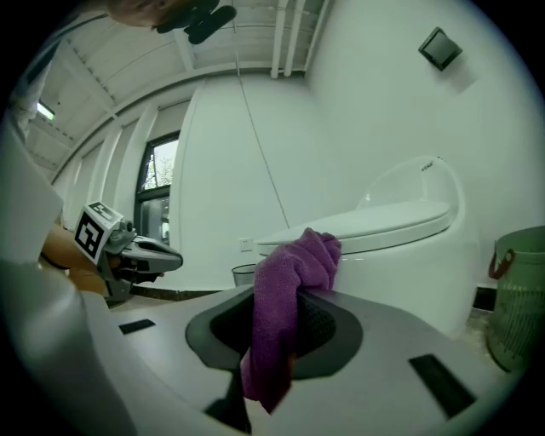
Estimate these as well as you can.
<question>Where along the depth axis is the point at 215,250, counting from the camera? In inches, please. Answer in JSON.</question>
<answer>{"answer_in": 35.6}</answer>
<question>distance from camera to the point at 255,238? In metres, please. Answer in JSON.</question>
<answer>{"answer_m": 0.938}</answer>
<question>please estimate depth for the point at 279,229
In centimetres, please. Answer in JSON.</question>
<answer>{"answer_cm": 95.8}</answer>
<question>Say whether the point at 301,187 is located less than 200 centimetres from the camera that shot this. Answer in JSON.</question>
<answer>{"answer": true}</answer>
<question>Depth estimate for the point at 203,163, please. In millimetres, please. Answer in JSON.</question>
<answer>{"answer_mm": 1006}</answer>
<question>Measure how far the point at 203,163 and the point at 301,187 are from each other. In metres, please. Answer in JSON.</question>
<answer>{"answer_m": 0.886}</answer>
